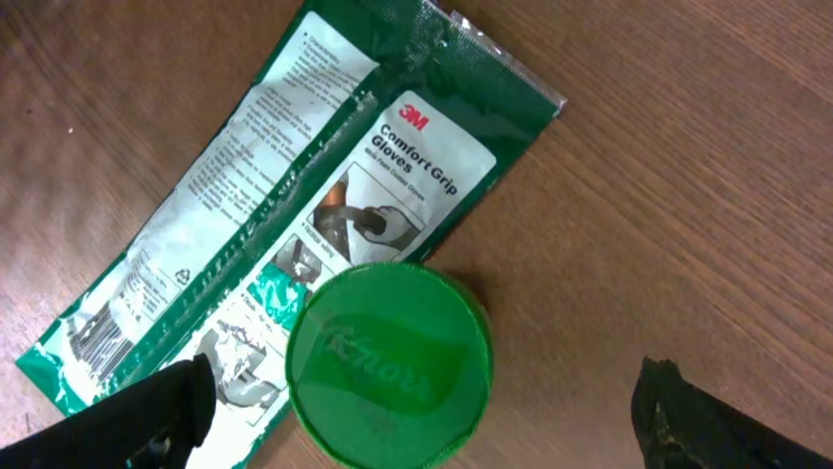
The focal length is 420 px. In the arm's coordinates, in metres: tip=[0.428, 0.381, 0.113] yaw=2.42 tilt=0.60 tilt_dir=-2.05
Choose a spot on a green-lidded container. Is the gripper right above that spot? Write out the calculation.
Green-lidded container: pixel (388, 353)
Where the gripper would land: (431, 366)
Error right in the picture ~ -0.014 m
Error up in the picture ~ 0.004 m
Picture right, in the arm's axes = (cos(yaw), sin(yaw)) = (cos(2.42), sin(2.42)) = (-0.751, 0.661)
Picture up, in the arm's axes = (-sin(yaw), cos(yaw)) = (-0.661, -0.751)
Move = error right * picture right + error up * picture up = -0.014 * (-0.751, 0.661) + 0.004 * (-0.661, -0.751) = (0.008, -0.012) m
Target = tip + move = (0.428, 0.381) + (0.008, -0.012) = (0.436, 0.369) m
Distance to move = sqrt(0.008**2 + (-0.012)**2) = 0.014 m
Lined up (within 0.02 m)? 0.014 < 0.02, so yes
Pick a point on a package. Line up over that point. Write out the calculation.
Package: pixel (388, 116)
Where the gripper would land: (431, 366)
Error right in the picture ~ -0.031 m
Error up in the picture ~ 0.113 m
Picture right, in the arm's axes = (cos(yaw), sin(yaw)) = (cos(2.42), sin(2.42)) = (-0.751, 0.661)
Picture up, in the arm's axes = (-sin(yaw), cos(yaw)) = (-0.661, -0.751)
Move = error right * picture right + error up * picture up = -0.031 * (-0.751, 0.661) + 0.113 * (-0.661, -0.751) = (-0.051, -0.105) m
Target = tip + move = (0.428, 0.381) + (-0.051, -0.105) = (0.377, 0.276) m
Distance to move = sqrt((-0.051)**2 + (-0.105)**2) = 0.117 m
Lined up before the move (within 0.02 m)? 0.117 >= 0.02, so no
